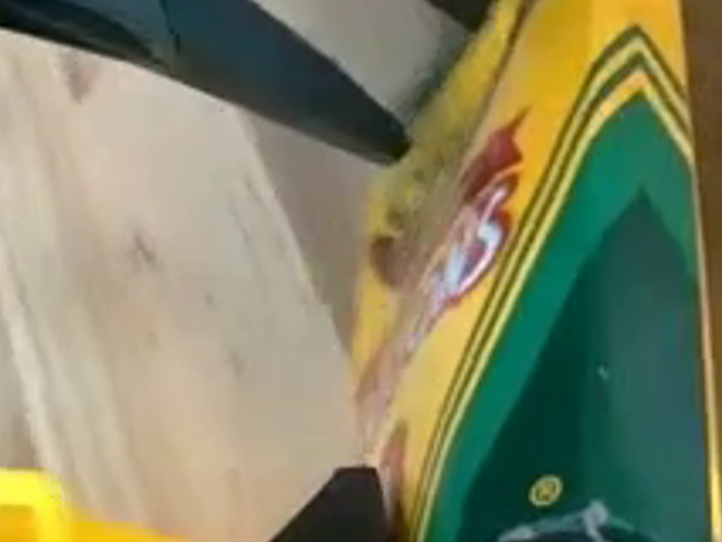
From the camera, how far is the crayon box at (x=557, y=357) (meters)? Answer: Its depth is about 0.090m.
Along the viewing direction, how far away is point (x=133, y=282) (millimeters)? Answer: Its depth is about 237mm.
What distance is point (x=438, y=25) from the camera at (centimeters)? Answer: About 19.3cm.
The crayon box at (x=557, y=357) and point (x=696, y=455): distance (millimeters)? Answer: Around 13mm, point to point.
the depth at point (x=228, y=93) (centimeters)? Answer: Close to 15.5cm.
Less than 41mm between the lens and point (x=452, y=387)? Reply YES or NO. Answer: NO
